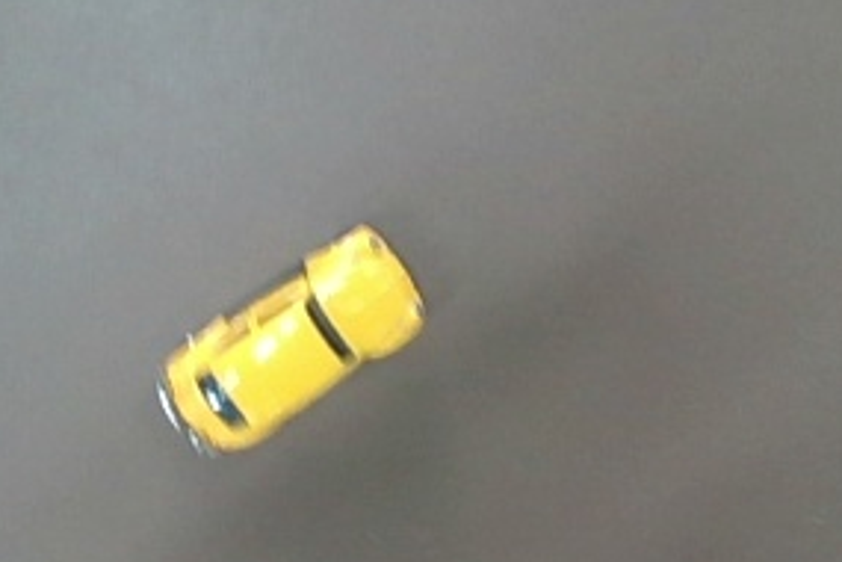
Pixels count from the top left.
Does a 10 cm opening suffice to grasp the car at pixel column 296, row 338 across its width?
yes
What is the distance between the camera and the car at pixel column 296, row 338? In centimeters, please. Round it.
44 cm.
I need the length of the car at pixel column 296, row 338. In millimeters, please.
I'd guess 111 mm.
